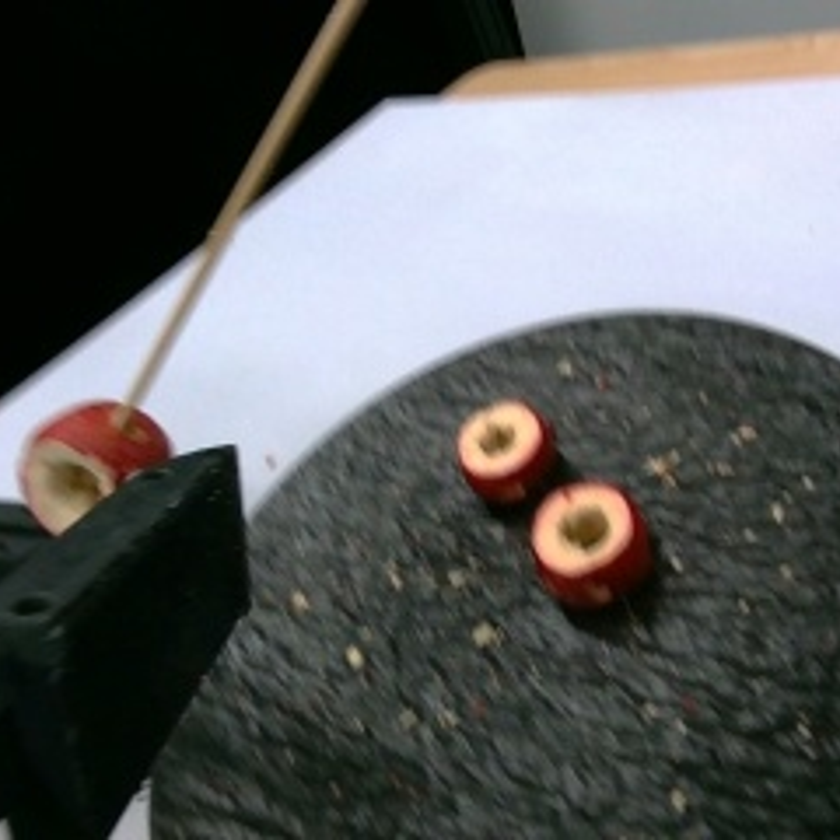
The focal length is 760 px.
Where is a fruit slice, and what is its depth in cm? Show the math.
Pixel: (85, 453)
Opposite edges: (25, 496), (146, 413)
Span in the image = sqrt((146 - 25)^2 + (496 - 413)^2) = 147 px
Real span ≈ 3.3 cm
Depth = focal length * real span / span in the image = 760 * 3.3 / 147 = 17.1 cm
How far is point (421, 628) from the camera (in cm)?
20.9
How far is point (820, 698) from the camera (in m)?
0.152
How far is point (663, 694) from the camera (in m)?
0.169
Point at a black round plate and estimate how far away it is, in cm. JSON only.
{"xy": [421, 708], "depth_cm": 19.1}
